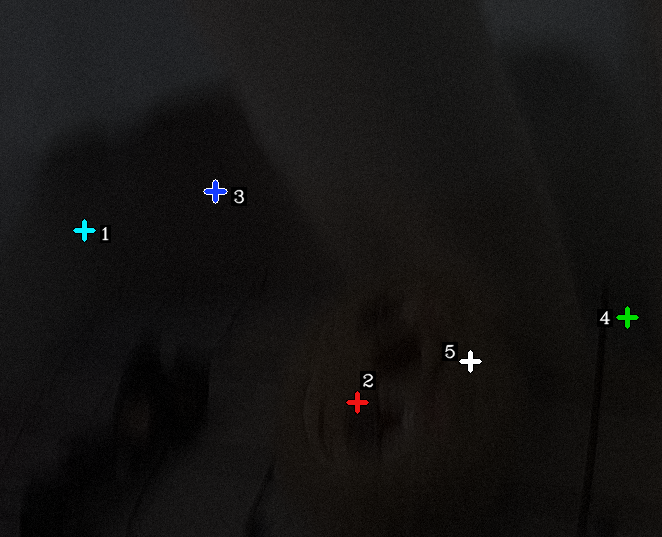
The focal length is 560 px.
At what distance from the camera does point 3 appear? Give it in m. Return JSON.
{"result_m": 0.225}
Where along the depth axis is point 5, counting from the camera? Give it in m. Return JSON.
{"result_m": 0.133}
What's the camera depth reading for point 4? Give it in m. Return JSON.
{"result_m": 0.170}
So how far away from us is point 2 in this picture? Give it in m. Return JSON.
{"result_m": 0.127}
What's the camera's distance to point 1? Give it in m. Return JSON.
{"result_m": 0.265}
